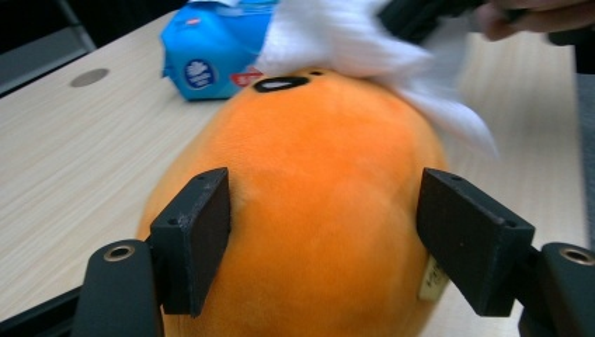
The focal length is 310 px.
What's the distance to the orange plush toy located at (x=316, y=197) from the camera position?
8.7 centimetres
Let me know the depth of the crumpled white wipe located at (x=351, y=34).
12.4 centimetres
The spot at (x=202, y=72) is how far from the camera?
28.2 centimetres
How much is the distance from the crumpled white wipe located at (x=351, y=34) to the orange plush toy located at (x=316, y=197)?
7.5 centimetres
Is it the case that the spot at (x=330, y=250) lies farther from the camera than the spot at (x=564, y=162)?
no
